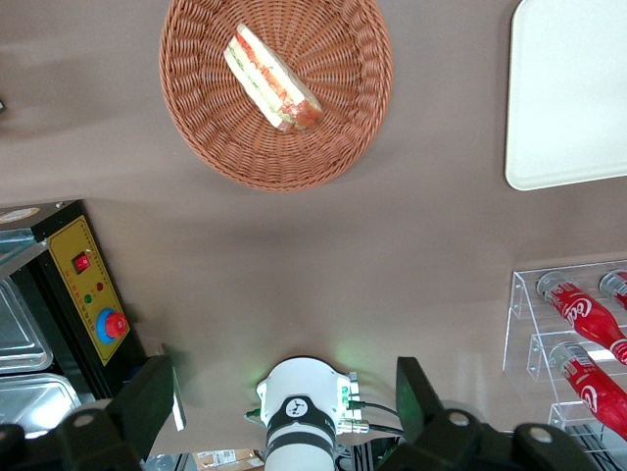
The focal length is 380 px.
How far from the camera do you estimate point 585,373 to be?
568 millimetres

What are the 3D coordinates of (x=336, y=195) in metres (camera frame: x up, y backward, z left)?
(0.071, -0.599, -0.032)

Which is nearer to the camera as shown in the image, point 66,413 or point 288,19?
point 288,19

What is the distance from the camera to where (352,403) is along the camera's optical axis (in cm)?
76.6

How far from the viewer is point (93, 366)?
594mm

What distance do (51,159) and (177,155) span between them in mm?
196

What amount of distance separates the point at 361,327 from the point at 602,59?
1.783ft

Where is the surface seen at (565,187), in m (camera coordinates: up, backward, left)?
(0.082, -0.588, -0.389)

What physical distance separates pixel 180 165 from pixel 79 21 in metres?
0.219

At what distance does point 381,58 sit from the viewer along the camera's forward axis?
1.513ft

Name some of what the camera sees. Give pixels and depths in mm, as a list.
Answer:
- basket (202,123): 528 mm

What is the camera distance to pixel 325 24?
1.601ft

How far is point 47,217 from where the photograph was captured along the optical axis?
1.736 feet

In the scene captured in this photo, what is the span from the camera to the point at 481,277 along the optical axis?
0.659 m

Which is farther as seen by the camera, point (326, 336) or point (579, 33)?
point (326, 336)

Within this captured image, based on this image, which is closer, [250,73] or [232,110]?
[250,73]

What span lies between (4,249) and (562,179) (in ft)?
2.634

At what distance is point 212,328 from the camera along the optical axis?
71.6 centimetres
